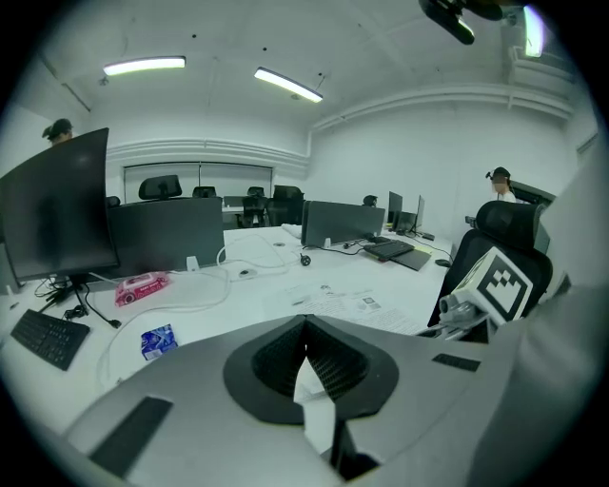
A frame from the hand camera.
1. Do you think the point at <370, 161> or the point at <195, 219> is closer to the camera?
The point at <195, 219>
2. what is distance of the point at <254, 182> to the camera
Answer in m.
3.43 meters
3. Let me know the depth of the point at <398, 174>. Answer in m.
2.04 meters
